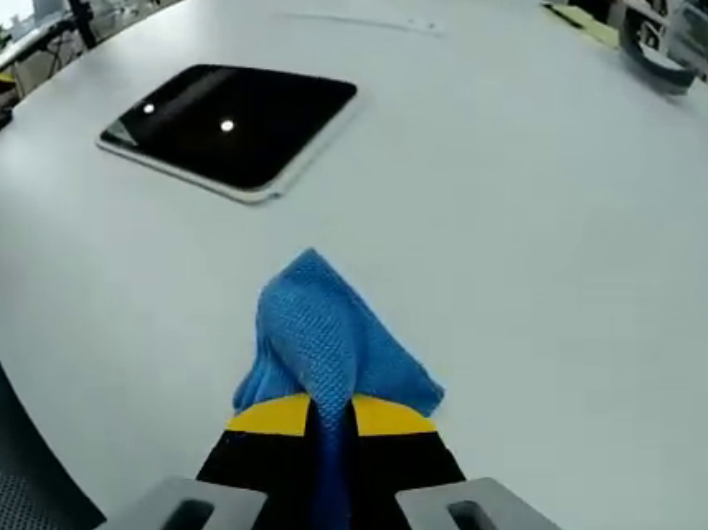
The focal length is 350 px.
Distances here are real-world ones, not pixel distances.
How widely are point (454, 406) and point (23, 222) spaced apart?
14.75 inches

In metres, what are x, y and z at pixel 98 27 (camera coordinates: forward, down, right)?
(1.676, -1.847, -1.947)

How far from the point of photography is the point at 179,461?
130mm

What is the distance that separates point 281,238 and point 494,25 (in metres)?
0.518

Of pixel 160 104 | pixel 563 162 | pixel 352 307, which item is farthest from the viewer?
pixel 160 104

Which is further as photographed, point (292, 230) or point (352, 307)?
point (292, 230)

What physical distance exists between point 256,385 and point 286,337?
0.075ft

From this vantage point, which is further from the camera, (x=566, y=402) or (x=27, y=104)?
(x=27, y=104)

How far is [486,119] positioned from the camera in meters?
0.272

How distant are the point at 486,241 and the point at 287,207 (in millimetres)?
125

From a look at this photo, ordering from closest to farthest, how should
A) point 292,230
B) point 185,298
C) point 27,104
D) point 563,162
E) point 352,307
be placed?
point 352,307 → point 185,298 → point 292,230 → point 563,162 → point 27,104

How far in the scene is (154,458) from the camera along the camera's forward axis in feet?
0.425

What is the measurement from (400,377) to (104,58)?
28.62 inches

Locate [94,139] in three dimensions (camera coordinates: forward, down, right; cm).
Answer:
(27.8, -13.2, -27.4)

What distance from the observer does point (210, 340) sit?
6.52 inches

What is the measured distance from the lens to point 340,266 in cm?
19.2

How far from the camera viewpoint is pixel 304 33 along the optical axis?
15.56 inches

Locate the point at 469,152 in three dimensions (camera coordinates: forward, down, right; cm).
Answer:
(24.5, -8.3, 9.0)

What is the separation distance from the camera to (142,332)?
0.544 feet

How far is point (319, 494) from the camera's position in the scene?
0.091 metres

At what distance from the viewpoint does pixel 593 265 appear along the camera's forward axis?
18.9cm

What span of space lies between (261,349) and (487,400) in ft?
0.351
